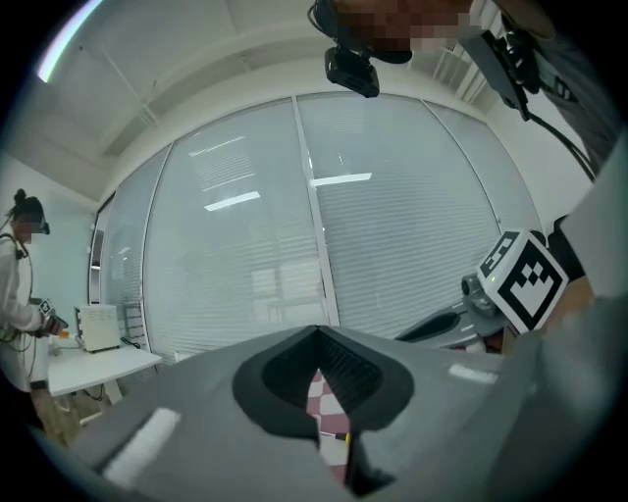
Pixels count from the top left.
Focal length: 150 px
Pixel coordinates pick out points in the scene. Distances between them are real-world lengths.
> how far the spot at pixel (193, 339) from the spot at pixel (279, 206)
711 millimetres
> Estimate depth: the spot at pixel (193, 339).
490 millimetres
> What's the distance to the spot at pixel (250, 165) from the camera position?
642 millimetres
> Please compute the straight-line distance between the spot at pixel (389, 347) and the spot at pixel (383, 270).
504 millimetres
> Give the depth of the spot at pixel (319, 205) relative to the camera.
581 millimetres
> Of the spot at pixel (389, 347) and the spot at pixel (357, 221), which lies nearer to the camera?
The spot at pixel (389, 347)
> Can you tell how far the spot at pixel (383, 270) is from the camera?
522 millimetres
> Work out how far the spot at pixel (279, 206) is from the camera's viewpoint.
587 millimetres
